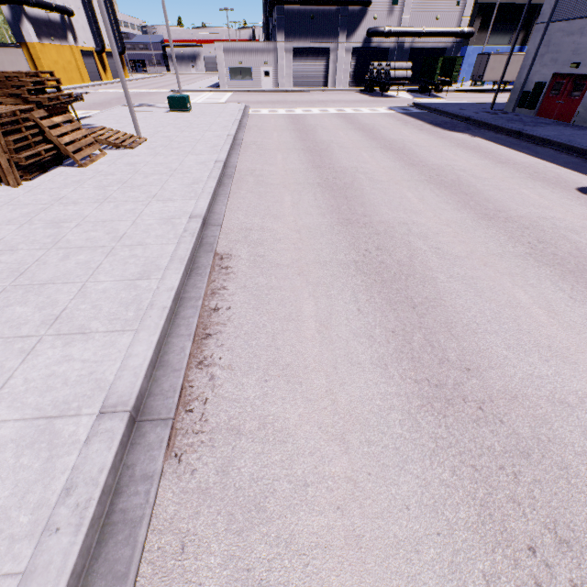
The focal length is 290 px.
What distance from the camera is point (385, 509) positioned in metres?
2.69

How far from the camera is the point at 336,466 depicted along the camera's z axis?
2975 mm

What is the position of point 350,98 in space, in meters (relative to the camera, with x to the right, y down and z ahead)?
(6.34, -21.54, 32.44)

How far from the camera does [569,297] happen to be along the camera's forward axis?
5.10 m

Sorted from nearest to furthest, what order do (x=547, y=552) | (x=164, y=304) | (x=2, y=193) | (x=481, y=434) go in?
(x=547, y=552) < (x=481, y=434) < (x=164, y=304) < (x=2, y=193)

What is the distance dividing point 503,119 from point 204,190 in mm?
20923

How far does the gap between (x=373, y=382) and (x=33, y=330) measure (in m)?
4.72

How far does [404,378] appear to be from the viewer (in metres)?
3.80

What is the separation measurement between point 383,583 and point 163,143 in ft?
52.2

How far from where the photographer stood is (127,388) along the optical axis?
11.0 ft

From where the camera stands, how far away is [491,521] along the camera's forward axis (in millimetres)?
2619

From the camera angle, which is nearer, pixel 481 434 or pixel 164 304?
pixel 481 434

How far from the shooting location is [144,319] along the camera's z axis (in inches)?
167

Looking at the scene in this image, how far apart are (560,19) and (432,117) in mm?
8008

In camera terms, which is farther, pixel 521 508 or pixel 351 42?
pixel 351 42

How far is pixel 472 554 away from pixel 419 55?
53.9 m

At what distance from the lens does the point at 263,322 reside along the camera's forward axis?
4617 mm

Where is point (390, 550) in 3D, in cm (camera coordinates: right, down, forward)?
(81, 216, 246)

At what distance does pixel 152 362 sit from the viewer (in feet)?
12.4

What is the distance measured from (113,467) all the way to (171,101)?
25.0 m

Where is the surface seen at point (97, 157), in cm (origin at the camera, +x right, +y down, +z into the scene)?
(-751, -522, 1125)

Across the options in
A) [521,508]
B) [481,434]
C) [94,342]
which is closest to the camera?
[521,508]

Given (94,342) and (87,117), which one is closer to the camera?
(94,342)
